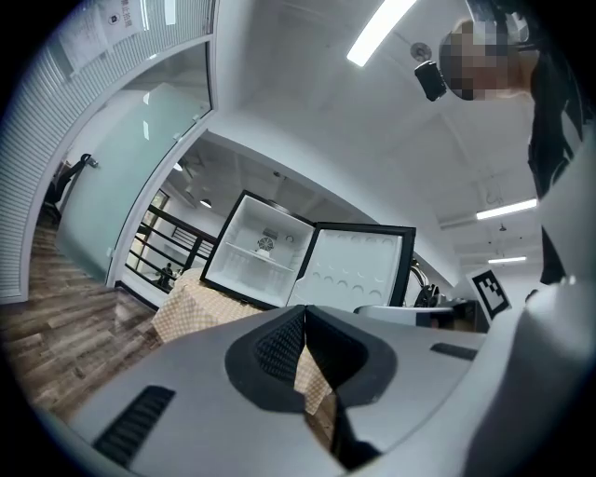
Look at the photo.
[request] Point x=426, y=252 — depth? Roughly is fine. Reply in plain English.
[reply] The distance from the camera to point x=426, y=252 is 2.53m.
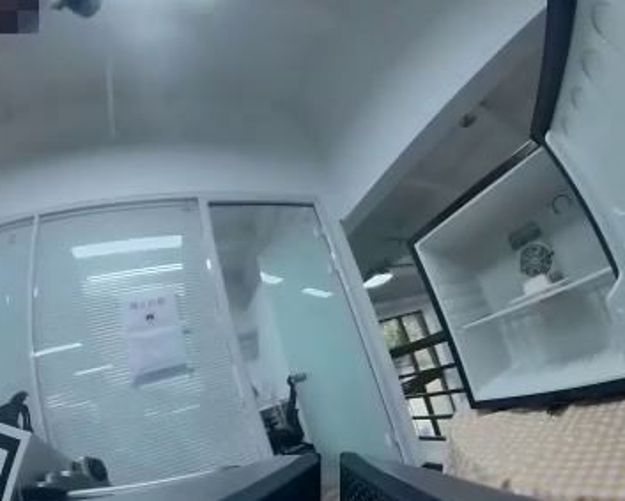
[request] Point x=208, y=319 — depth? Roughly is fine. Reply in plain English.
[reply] The distance from the camera to point x=208, y=319 is 1.49m.
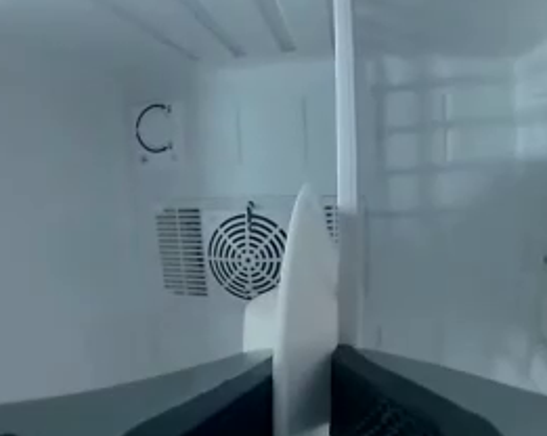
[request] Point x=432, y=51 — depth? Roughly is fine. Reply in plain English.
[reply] The distance from the camera to point x=432, y=51 is 0.21m.
